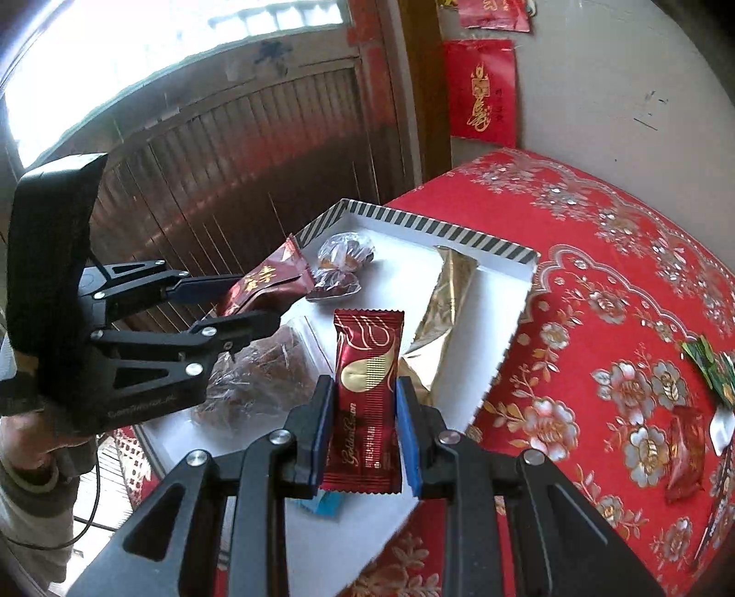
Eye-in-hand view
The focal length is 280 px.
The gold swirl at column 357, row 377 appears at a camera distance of 4.8 inches.
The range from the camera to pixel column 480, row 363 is 7.6 inches.
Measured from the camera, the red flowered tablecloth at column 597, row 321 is 7.7 inches away.
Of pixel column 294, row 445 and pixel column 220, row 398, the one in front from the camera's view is pixel column 294, row 445.
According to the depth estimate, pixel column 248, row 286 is 6.6 inches from the camera.
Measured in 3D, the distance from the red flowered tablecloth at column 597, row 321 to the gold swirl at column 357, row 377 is 9.1 inches.
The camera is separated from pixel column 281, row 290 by 6.3 inches.
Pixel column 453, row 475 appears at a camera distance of 2.6 inches.
